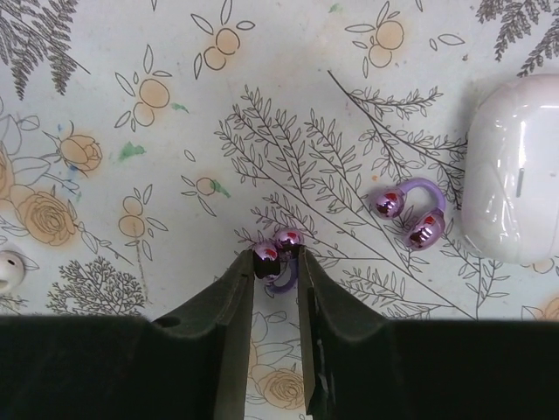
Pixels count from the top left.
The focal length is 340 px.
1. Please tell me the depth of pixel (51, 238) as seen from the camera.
16.6 centimetres
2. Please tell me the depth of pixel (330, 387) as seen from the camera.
6.0 centimetres
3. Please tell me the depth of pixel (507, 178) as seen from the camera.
11.5 centimetres
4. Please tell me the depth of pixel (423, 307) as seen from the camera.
15.8 centimetres
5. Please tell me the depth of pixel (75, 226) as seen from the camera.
16.3 centimetres
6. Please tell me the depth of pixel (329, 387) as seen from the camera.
6.1 centimetres
